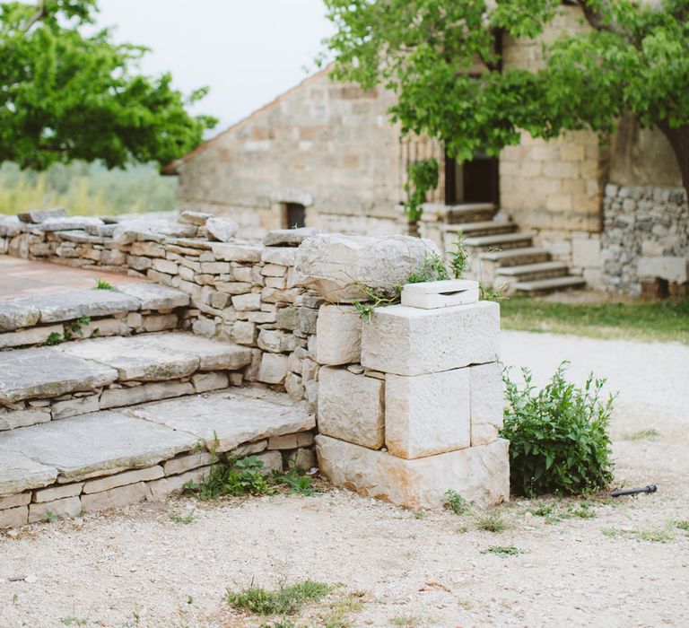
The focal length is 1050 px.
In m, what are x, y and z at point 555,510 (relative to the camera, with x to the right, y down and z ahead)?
(1.17, 1.08, 5.80)

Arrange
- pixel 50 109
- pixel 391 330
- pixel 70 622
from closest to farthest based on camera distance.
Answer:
pixel 70 622, pixel 391 330, pixel 50 109

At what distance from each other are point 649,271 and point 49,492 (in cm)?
1095

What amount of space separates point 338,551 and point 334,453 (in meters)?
1.02

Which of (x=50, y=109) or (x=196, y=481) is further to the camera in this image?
(x=50, y=109)

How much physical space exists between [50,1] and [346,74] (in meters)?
10.3

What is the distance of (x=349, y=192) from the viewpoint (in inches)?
687

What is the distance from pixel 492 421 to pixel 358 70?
322 inches

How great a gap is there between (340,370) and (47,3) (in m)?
17.6

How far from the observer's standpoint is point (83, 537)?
16.1 ft

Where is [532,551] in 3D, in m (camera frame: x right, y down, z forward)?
(0.90, 1.13, 5.02)

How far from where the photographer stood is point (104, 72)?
1983 centimetres

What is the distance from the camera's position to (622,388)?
8781mm

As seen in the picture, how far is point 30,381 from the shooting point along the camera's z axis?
5699 millimetres

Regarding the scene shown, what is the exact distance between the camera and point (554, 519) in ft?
18.1

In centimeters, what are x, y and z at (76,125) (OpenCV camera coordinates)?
(-507, -358, 1991)

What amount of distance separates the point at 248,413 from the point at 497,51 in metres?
11.3

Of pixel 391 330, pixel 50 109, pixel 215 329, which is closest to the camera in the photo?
pixel 391 330

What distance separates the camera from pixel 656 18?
39.0ft

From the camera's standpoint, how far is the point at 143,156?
829 inches

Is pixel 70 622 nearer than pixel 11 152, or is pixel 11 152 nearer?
pixel 70 622

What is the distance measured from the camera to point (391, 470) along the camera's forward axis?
18.4 ft
